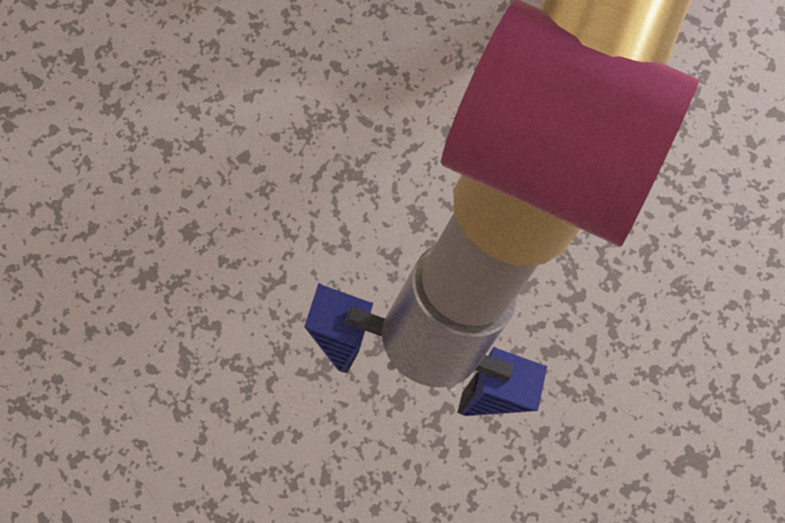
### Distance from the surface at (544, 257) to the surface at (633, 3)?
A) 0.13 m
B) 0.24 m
A

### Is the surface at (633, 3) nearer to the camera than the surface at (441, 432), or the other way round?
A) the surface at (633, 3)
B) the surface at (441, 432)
A

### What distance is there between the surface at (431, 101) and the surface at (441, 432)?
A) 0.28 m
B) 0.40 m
A

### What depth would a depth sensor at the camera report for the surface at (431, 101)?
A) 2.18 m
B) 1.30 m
B

